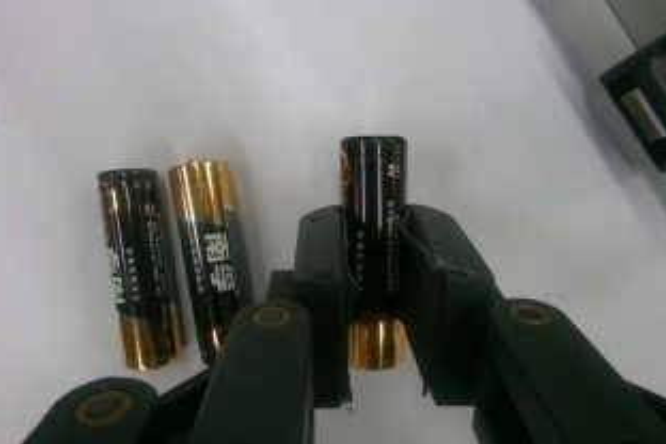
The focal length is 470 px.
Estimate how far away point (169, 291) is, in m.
0.12
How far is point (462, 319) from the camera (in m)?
0.07
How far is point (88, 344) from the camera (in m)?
0.13
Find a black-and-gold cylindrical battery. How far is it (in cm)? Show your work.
Location: (214, 259)
Edges: (186, 265), (245, 254)
Apparent size = sqrt((245 - 186)^2 + (265 - 254)^2) = 60 px
Physical size: about 1.4 cm
Depth = focal length * physical size / apparent size = 470 * 1.4 / 60 = 11.0 cm
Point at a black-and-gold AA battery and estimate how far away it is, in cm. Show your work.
Location: (139, 259)
Edges: (127, 170), (155, 369)
Apparent size = sqrt((155 - 127)^2 + (369 - 170)^2) = 201 px
Physical size: about 4.9 cm
Depth = focal length * physical size / apparent size = 470 * 4.9 / 201 = 11.5 cm
